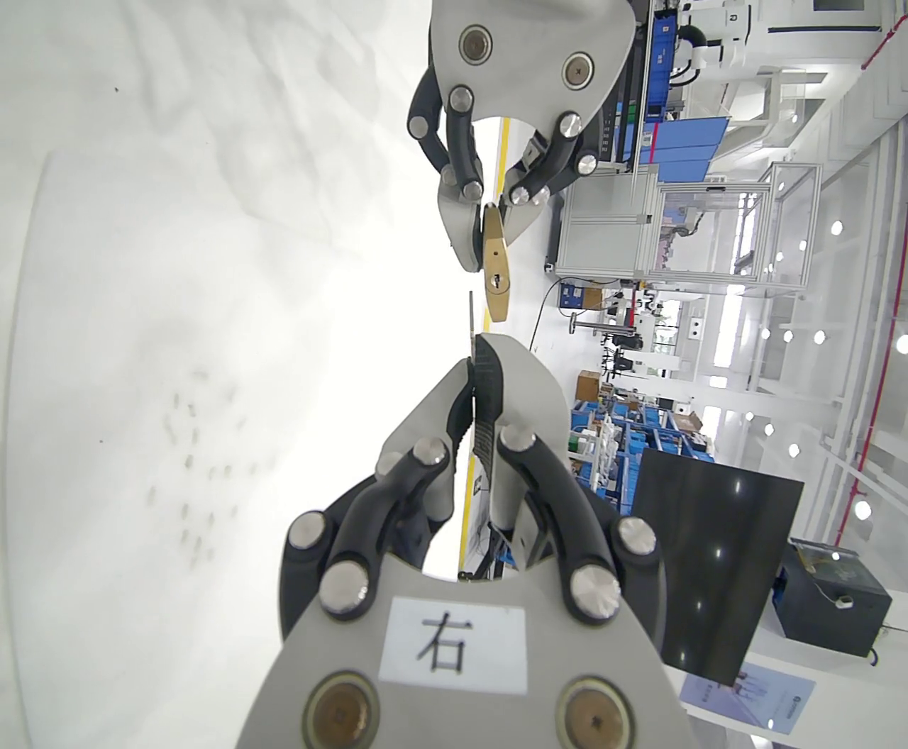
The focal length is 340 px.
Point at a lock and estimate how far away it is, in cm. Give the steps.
Location: (496, 272)
Edges: (491, 203), (500, 321)
Apparent span = √((500 - 491)² + (321 - 203)²) = 118 px
Physical span ≈ 5.6 cm
Distance from the camera = focal length × physical span / apparent span = 340 × 5.6 / 118 = 16.1 cm
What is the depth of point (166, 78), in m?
0.147
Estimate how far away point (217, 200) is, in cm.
17.9
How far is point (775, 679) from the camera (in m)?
2.034
